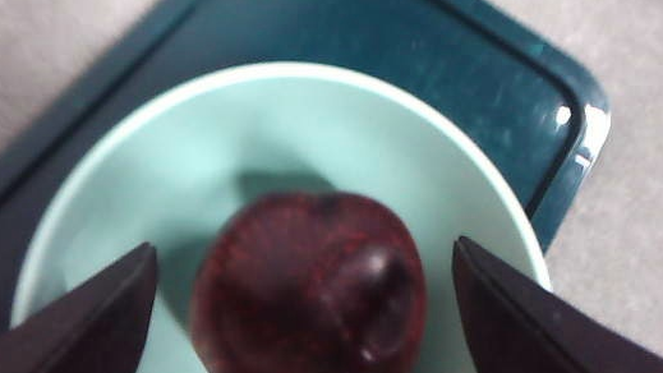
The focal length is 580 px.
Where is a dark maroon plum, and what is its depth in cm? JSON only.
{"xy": [307, 313], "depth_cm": 13.0}
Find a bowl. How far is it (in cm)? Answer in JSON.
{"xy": [244, 132], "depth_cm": 16.8}
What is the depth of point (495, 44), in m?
0.230
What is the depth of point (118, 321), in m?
0.101
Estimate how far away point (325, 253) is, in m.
0.136
